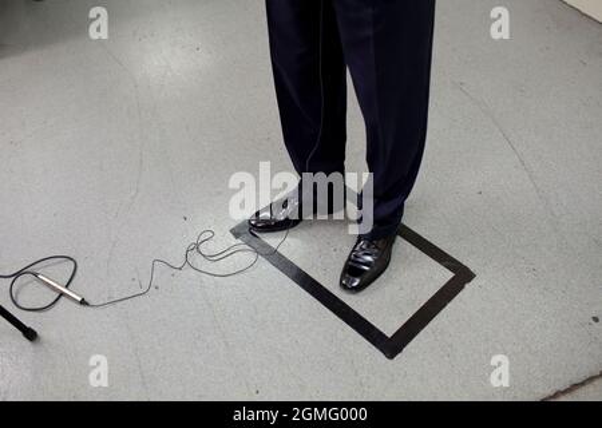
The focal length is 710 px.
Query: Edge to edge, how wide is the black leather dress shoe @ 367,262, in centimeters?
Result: Approximately 10.8 cm.
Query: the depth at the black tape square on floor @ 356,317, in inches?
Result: 79.4 in from the camera.
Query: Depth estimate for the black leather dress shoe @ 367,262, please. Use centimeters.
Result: Around 206.3 cm.
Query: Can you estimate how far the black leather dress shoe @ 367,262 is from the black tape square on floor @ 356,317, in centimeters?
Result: About 16.4 cm apart.
